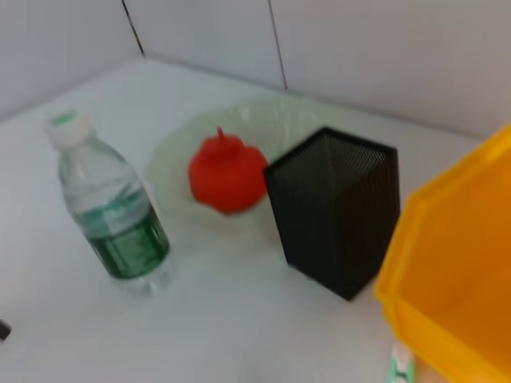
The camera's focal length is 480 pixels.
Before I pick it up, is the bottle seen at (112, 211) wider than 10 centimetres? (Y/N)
N
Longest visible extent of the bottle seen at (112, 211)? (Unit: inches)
roughly 6.3 inches
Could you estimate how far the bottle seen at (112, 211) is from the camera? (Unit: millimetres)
roughly 385 millimetres
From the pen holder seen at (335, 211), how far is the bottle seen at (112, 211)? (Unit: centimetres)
roughly 17.8 centimetres
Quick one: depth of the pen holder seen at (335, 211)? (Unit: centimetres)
roughly 32.3 centimetres
